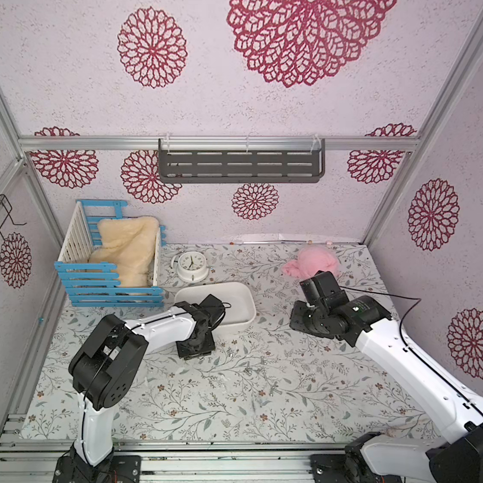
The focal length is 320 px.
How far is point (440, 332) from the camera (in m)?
0.908
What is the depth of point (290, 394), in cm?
87.8
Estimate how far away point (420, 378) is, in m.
0.454
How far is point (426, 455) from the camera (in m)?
0.480
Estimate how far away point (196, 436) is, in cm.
80.9
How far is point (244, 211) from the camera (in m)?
1.190
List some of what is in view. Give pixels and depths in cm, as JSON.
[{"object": "white round alarm clock", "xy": [191, 266], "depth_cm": 111.6}, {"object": "cream fluffy cloth", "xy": [139, 235], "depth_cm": 111.9}]
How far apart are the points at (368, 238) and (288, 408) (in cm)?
74.7
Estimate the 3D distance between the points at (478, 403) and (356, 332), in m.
0.170
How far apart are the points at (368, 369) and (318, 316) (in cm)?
42.3
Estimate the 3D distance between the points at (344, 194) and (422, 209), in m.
0.241
